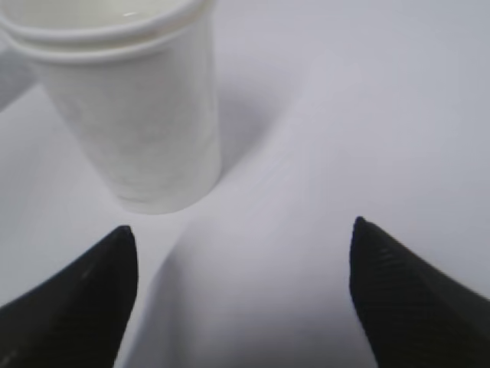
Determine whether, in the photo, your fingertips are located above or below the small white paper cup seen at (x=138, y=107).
Below
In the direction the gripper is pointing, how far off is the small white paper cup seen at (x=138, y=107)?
1.2 cm
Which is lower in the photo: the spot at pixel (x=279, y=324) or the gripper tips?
The spot at pixel (x=279, y=324)
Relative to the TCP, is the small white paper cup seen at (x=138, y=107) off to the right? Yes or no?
No
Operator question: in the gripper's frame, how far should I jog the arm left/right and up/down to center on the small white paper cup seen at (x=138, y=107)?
Left by 3.1 cm, up by 4.3 cm
